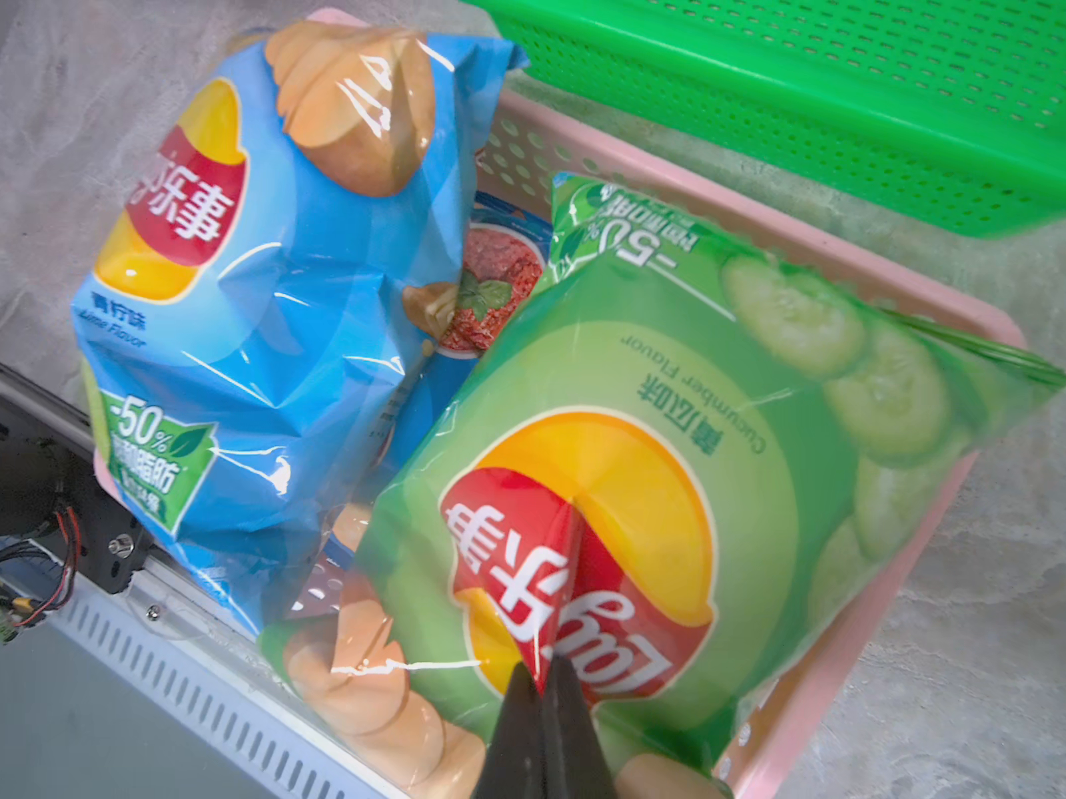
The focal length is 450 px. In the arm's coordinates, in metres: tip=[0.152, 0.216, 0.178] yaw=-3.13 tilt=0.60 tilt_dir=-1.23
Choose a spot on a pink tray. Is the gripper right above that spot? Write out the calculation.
Pink tray: at (539, 142)
Going straight down, the gripper lands at: (605, 547)
Gap right in the picture ≈ -0.023 m
Gap up in the picture ≈ 0.179 m
Picture right, in the arm's axes = (cos(yaw), sin(yaw)) = (cos(-3.13), sin(-3.13)) = (-1.000, -0.012)
Picture up, in the arm's axes = (-sin(yaw), cos(yaw)) = (0.012, -1.000)
Move = gap right * picture right + gap up * picture up = -0.023 * (-1.000, -0.012) + 0.179 * (0.012, -1.000) = (0.025, -0.179) m
New position = tip + move = (0.152, 0.216) + (0.025, -0.179) = (0.177, 0.037) m
Distance to move = sqrt(0.025^2 + (-0.179)^2) = 0.181 m
Lined up (within 0.02 m)? 0.181 >= 0.02, so no
